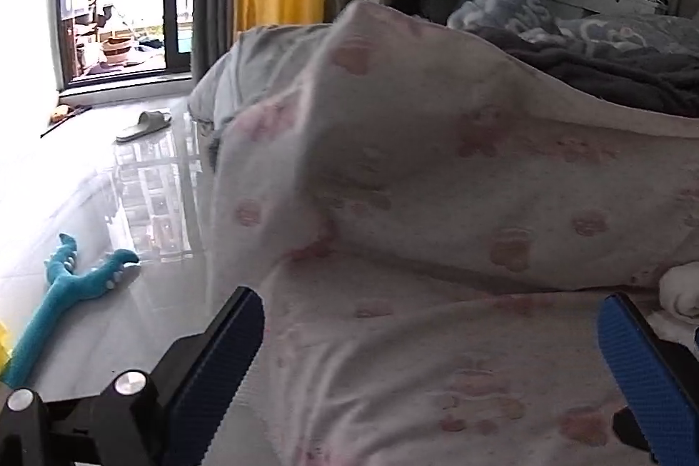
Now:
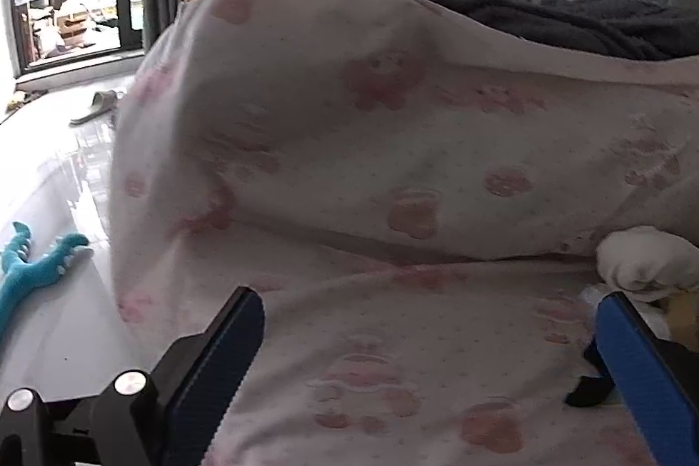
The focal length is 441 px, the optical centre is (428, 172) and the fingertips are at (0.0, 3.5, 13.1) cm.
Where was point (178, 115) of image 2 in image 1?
[302, 155]
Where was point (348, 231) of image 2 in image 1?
[453, 264]
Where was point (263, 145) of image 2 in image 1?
[377, 184]
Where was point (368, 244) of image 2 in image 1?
[469, 275]
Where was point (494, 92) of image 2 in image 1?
[572, 143]
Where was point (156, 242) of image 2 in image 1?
[262, 269]
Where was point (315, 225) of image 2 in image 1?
[422, 258]
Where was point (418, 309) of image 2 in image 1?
[515, 331]
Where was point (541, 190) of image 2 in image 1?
[616, 230]
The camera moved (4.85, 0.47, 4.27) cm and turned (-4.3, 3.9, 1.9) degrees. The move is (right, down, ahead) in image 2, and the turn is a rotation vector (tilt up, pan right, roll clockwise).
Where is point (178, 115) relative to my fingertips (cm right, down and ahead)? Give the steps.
Same point in image 1: (302, 155)
Lens distortion: too large to triangulate
Depth by eye ≈ 23.5 cm
Right of the camera ≈ -15.2 cm
Down from the camera ≈ -3.5 cm
Offset = (right, down, depth) - fingertips = (-15.2, -3.5, 23.5) - (0.0, 3.5, 13.1) = (-15.2, -7.0, 10.4) cm
If I closed now, would that point be between the fingertips? no
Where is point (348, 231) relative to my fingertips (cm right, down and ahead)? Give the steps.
Same point in image 1: (453, 264)
Lens distortion: small
With the camera's turn undone = (453, 264) rotated by (4.3, -3.9, -1.9) degrees = (425, 229)
Disparity in x = 425 - 348 = 77 px
Pixels from centre = 425 - 428 = -3 px
Depth = (focal length * move right - pixels from centre * move ahead) / disparity = (441 * 4.85 - (-3) * 4.27) / 77 = (2138.85 - (-12.81)) / 77 = 2151.66 / 77 = 27.9 cm
Right of the camera = (x - centre x) * depth / focal length = (348 - 428) * 27.9 / 441 = -5.1 cm
Down from the camera = (y - centre y) * depth / focal length = (231 - 172) * 27.9 / 441 = 3.7 cm
Offset = (right, down, depth) - fingertips = (-5.1, 3.7, 27.9) - (0.0, 3.5, 13.1) = (-5.1, 0.2, 14.8) cm
If I closed now, would that point be between the fingertips? no
